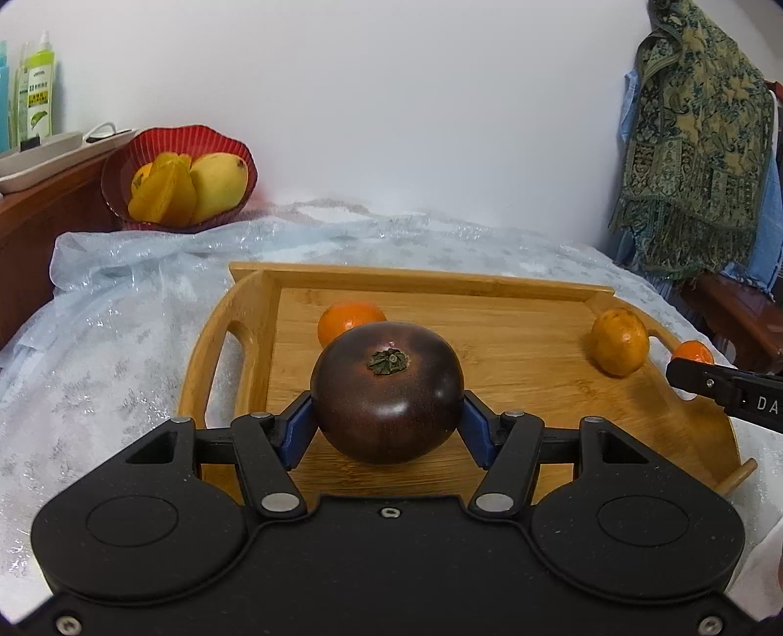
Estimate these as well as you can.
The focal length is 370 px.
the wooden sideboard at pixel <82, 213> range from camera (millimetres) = 320
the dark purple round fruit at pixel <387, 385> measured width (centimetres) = 5.7
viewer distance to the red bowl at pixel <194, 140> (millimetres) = 438
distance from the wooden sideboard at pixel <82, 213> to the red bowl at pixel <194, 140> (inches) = 7.8
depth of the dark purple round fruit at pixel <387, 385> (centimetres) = 12.4
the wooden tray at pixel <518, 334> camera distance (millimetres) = 275
